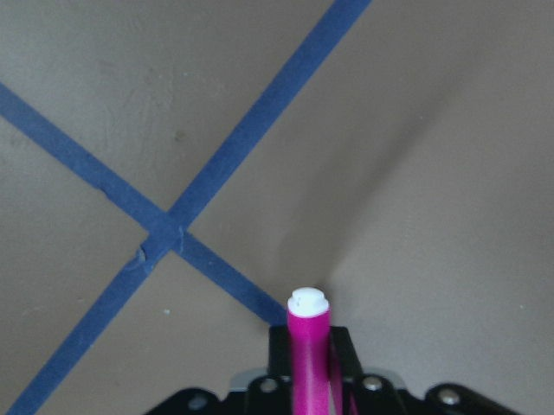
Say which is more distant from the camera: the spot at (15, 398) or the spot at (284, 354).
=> spot at (15, 398)
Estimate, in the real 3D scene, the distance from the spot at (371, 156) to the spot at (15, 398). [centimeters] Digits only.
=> 18.2
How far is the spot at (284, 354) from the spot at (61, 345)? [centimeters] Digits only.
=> 9.8
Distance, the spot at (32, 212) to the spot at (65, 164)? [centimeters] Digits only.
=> 2.4
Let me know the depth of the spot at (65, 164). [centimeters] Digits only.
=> 15.1
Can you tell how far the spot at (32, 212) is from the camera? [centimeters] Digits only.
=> 15.5
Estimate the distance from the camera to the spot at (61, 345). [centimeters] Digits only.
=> 16.7
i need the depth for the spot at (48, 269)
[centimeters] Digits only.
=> 16.0
